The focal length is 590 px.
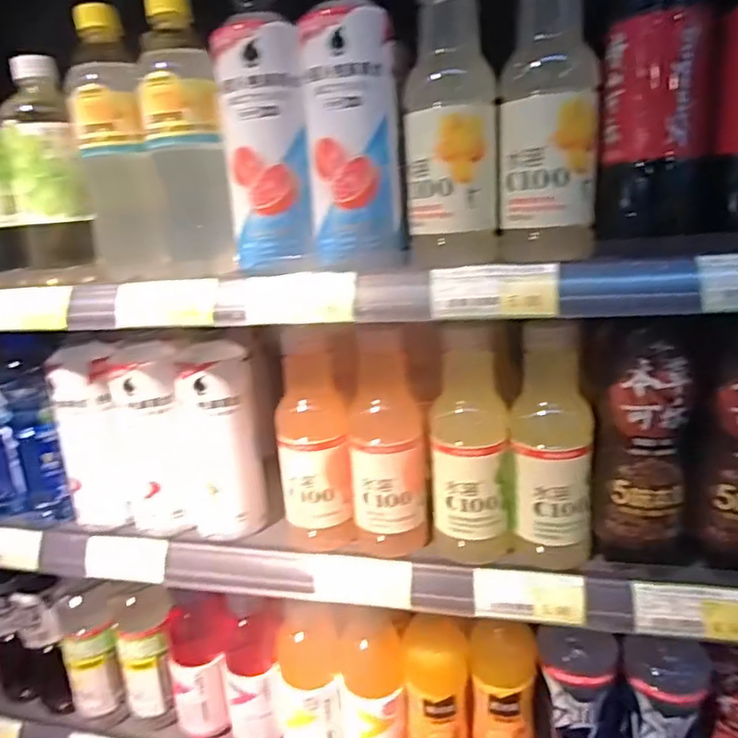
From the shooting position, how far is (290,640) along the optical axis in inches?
24.00

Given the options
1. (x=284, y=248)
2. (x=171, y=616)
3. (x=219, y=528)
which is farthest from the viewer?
(x=171, y=616)

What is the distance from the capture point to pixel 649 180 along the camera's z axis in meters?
0.398

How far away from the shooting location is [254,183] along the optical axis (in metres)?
0.434

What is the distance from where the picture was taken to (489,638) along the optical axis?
0.576 meters

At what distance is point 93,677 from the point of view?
2.225ft

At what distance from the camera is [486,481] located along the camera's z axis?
19.06 inches

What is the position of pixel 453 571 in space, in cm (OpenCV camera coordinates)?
(7.1, 17.1, 50.1)

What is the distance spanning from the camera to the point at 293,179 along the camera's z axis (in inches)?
17.29

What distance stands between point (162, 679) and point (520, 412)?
1.667 feet

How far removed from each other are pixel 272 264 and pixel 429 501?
25.2 cm

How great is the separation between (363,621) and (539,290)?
396 millimetres

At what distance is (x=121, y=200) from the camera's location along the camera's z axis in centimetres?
47.4

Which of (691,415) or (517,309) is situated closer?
(517,309)

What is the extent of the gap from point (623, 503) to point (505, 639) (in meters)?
0.198

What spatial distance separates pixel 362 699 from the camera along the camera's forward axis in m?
0.594

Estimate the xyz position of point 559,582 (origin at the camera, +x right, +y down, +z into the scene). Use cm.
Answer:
(15.3, 17.3, 48.3)

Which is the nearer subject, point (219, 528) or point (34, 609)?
point (219, 528)

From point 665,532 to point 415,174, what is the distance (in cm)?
33.1

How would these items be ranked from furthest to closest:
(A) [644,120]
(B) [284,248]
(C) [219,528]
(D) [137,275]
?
(C) [219,528], (D) [137,275], (B) [284,248], (A) [644,120]

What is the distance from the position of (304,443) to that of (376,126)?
269 mm

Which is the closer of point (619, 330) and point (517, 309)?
point (517, 309)

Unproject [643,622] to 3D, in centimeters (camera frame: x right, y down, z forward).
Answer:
(21.3, 19.7, 46.6)
